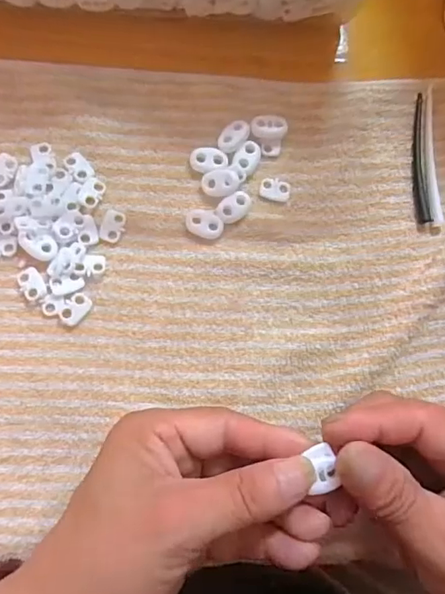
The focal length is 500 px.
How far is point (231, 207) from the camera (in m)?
0.294
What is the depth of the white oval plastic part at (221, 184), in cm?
29.6
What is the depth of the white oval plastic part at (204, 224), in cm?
29.5
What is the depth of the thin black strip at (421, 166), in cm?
31.5
